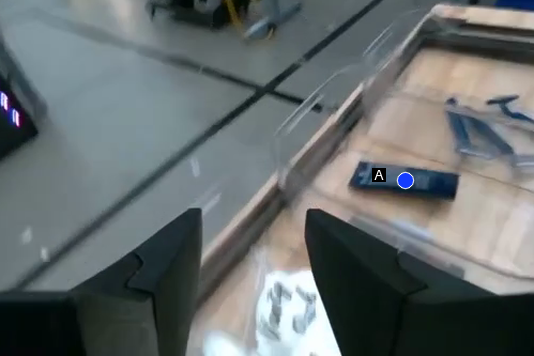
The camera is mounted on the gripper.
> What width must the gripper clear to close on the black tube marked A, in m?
The physical width of the black tube marked A comes out to 0.029 m.
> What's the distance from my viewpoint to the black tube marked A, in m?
From where the picture was taken, the black tube marked A is about 0.362 m away.
